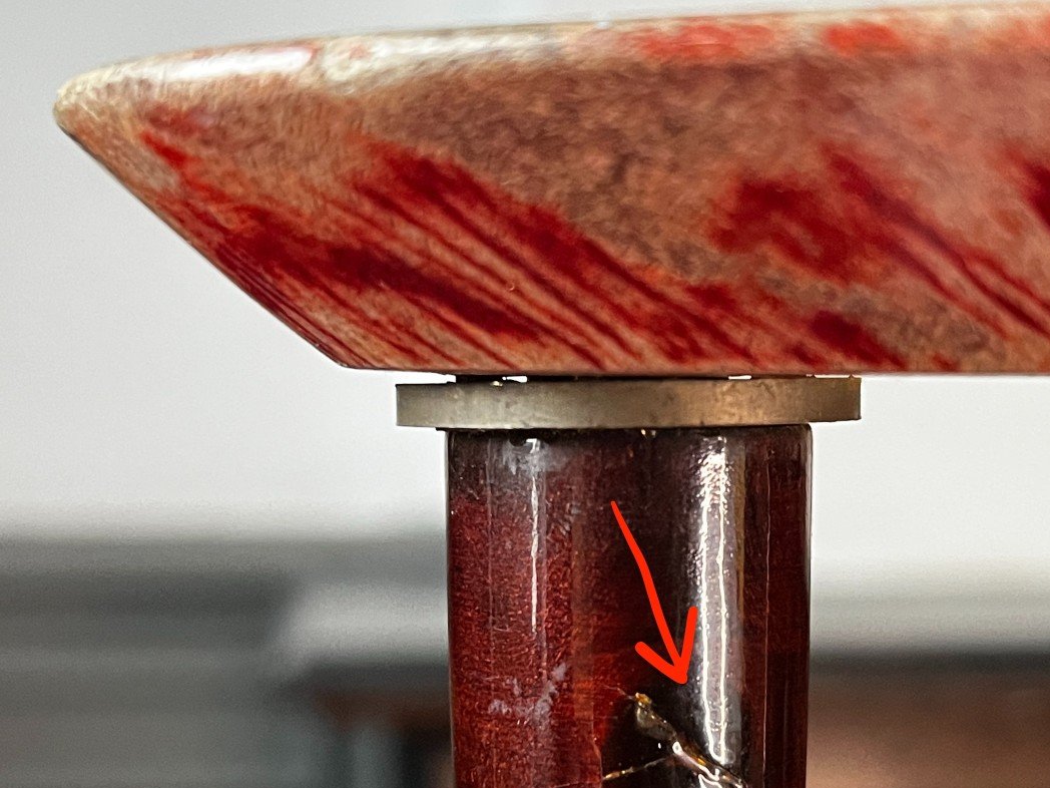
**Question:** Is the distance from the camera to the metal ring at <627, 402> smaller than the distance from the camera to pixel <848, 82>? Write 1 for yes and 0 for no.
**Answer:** 0

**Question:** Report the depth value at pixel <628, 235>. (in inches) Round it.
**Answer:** 11 inches

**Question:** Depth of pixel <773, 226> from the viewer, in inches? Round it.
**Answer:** 11 inches

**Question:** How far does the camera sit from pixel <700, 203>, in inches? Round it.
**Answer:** 11 inches

